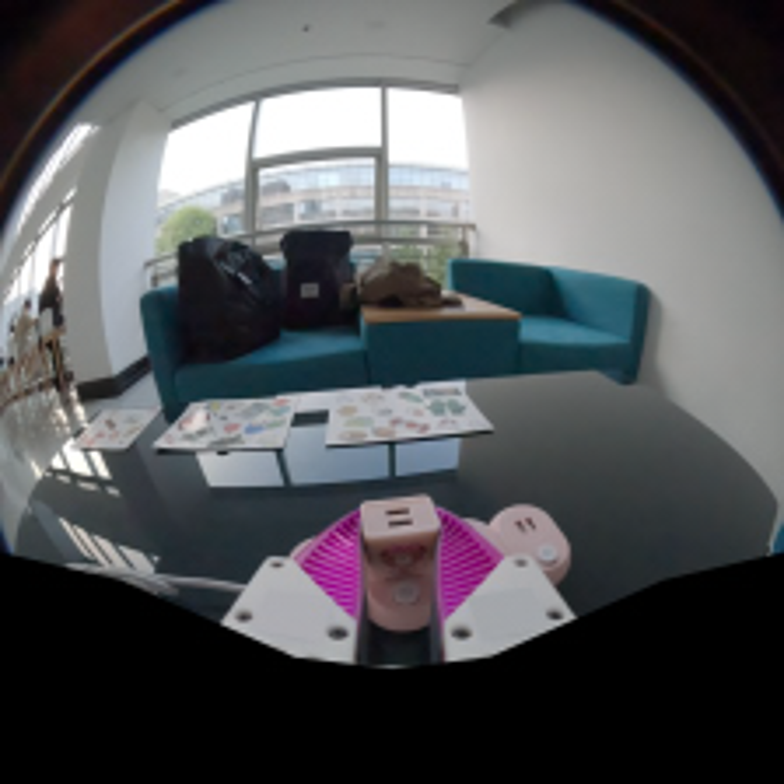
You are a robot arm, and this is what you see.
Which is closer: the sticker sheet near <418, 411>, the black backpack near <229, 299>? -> the sticker sheet
